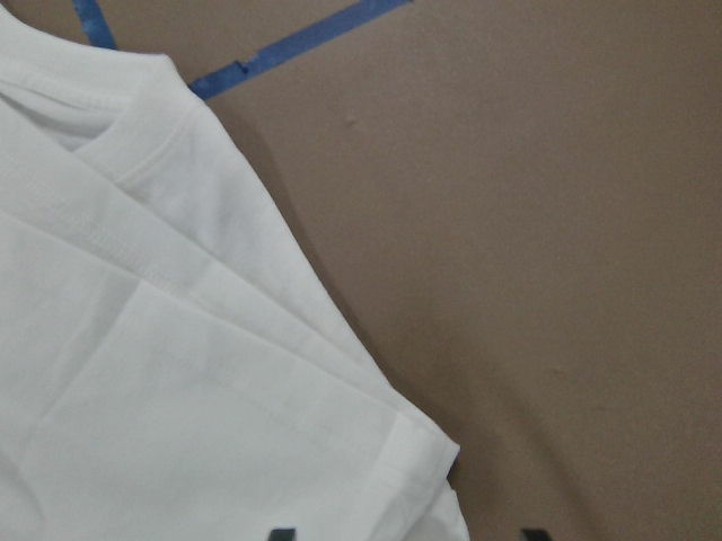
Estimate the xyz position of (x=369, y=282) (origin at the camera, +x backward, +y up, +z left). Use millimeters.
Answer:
(-200, -5, -3)

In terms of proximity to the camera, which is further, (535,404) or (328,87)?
(328,87)

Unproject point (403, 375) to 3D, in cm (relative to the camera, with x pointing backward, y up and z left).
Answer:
(-19.4, -4.0, -1.5)

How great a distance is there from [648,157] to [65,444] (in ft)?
0.804

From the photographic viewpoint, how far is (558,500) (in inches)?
7.25

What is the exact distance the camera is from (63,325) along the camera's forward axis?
0.652 ft

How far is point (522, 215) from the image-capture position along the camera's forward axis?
0.653ft

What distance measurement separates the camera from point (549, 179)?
200 mm

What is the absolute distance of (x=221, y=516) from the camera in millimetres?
188

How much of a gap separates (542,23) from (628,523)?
0.190 m

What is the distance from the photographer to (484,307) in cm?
19.5

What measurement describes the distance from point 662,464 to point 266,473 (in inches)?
5.55

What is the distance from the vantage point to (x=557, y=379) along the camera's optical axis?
0.190 m

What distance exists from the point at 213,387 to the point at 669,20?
225mm

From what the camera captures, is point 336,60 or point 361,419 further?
point 336,60

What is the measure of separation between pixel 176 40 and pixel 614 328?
0.209m

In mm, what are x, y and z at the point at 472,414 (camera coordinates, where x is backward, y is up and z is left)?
(-190, -53, -40)

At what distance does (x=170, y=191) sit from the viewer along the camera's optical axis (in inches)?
8.08

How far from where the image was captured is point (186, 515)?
0.620ft

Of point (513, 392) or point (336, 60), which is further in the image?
point (336, 60)

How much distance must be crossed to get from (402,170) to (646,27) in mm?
111
